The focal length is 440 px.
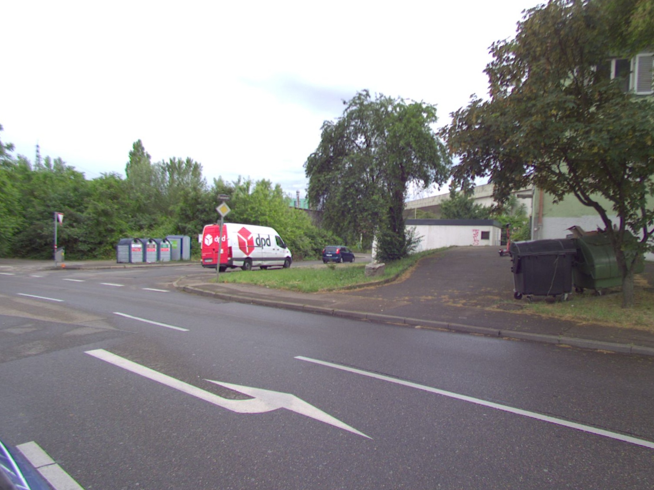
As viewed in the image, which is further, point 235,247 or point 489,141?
point 235,247

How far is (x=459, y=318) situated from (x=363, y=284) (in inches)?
199

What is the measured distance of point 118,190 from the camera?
3931 centimetres

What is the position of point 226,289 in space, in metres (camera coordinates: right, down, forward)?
(-3.26, 1.41, 14.52)

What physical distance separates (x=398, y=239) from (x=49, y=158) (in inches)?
1762

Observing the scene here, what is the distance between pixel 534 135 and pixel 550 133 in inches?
26.1

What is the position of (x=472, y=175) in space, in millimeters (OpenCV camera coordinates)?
(3010, -1393, 8779)

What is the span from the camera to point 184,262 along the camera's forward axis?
33.4 metres

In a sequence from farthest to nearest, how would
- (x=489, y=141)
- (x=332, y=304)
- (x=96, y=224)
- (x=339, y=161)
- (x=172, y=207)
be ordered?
(x=172, y=207), (x=96, y=224), (x=339, y=161), (x=332, y=304), (x=489, y=141)

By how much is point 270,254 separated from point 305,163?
9108 mm

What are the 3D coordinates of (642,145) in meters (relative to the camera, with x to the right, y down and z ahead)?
(6.06, -1.85, 7.95)

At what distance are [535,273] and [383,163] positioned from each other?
30.4 ft

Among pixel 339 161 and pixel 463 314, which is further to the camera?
pixel 339 161

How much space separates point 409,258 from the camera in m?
18.3

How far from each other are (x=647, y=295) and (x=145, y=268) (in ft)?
87.5

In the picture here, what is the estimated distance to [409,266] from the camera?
15.9 m

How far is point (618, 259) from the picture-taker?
9.33 m

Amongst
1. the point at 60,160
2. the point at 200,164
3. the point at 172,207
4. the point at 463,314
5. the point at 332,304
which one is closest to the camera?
the point at 463,314

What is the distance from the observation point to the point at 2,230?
29379 mm

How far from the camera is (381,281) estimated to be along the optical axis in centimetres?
1347

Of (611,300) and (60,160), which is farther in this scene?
(60,160)

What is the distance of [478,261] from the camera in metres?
15.7

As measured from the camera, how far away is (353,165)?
53.8 feet
